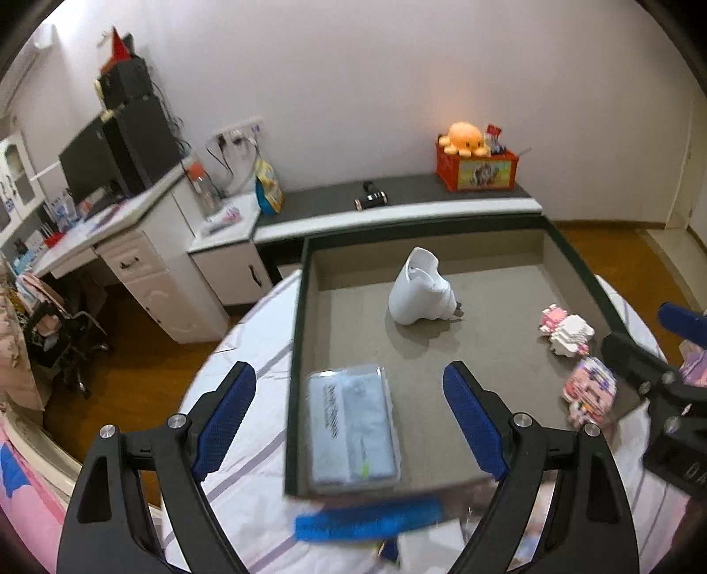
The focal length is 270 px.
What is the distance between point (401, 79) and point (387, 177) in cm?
46.9

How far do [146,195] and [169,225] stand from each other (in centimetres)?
15.9

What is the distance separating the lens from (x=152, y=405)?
97.3cm

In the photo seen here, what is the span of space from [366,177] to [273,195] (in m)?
0.436

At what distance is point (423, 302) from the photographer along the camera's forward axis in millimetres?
220

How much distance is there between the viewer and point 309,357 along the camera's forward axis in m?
0.212

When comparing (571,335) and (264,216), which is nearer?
(571,335)

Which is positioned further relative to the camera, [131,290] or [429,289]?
[131,290]

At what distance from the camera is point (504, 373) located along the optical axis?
0.648 ft

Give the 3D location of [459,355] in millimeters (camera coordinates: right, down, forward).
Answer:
(99, 57, 219)

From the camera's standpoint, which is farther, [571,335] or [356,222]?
[356,222]

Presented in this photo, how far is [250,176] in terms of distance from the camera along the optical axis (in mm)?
1139

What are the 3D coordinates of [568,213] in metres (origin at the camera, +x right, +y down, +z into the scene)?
(1.424, -0.500, 1.269)

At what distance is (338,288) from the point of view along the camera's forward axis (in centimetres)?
29.5

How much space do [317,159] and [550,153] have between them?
4.085ft

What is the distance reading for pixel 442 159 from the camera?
3.395 feet

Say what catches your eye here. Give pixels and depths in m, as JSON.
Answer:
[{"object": "white plug adapter", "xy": [422, 292], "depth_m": 0.216}, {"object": "grey tray", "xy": [486, 353], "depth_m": 0.214}]

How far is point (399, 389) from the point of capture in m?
0.208
